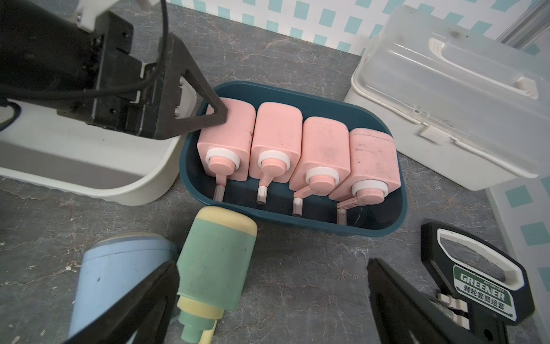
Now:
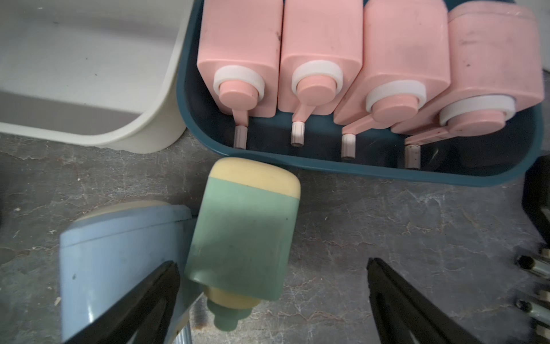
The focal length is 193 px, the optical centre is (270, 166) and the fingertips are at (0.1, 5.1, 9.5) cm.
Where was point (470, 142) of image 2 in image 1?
[375, 209]
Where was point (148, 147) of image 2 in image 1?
[138, 200]
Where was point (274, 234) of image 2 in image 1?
[235, 259]
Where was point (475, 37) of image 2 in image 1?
[362, 147]
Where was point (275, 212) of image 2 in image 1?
[238, 244]
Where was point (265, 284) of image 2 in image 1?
[226, 296]
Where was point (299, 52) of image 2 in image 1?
[262, 144]
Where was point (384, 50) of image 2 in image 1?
[312, 149]
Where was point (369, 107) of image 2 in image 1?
[307, 181]
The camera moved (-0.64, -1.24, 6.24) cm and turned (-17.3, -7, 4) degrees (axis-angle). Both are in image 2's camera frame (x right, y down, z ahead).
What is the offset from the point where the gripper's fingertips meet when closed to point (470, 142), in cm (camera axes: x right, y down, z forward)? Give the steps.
Match in image 1: (375, 209)
Lens distortion: small
Corrected for the turn = (375, 209) rotated by (17.3, 7, -4) degrees = (407, 142)
Disparity in x = 407 - 470 = -63 px
Pixels from centre = 407 - 270 = 137 px
Depth = (focal length × move right - pixels from centre × move ahead) / disparity = (193 × (-0.64) - 137 × 6.24) / (-63) = (-123.52 - 854.88) / (-63) = -978.4 / (-63) = 15.5 cm
Right of the camera = (x - centre x) × depth / focal length = (470 - 270) × 15.5 / 193 = 16.1 cm
Down from the camera = (y - centre y) × depth / focal length = (142 - 166) × 15.5 / 193 = -1.9 cm
Offset = (right, down, depth) - fingertips = (16.1, -1.9, 15.5) - (0.1, 5.1, 9.5) = (16.0, -7.0, 6.0) cm
Is that point where the fingertips would close? no
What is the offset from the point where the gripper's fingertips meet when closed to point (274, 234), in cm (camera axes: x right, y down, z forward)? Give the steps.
Match in image 1: (235, 259)
Lens distortion: small, but non-square pixels can throw off triangulation
Depth by eye ≈ 10.0 cm
Right of the camera ≈ 0.2 cm
Down from the camera ≈ 3.3 cm
Offset = (right, down, depth) - fingertips = (0.2, 3.3, 10.0) - (0.1, 5.1, 9.5) = (0.1, -1.8, 0.5) cm
Is that point where the fingertips would close? maybe
